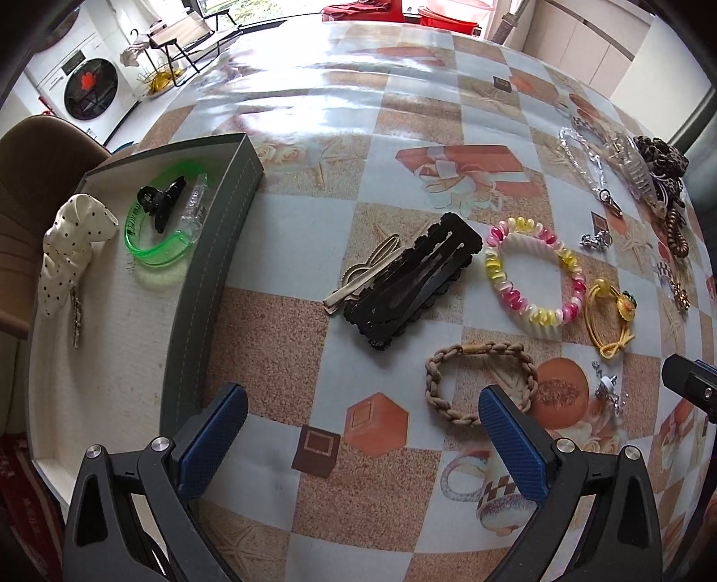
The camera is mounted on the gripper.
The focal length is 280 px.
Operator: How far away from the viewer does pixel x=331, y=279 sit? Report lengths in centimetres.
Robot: 14.1 cm or so.
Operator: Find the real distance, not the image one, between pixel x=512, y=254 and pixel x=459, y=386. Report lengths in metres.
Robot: 0.082 m
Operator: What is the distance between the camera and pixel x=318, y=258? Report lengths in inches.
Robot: The depth is 5.7 in.
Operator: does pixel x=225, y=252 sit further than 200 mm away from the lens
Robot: nope
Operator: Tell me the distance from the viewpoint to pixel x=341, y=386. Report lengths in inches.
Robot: 5.0 in.
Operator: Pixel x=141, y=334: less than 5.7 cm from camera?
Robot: nope
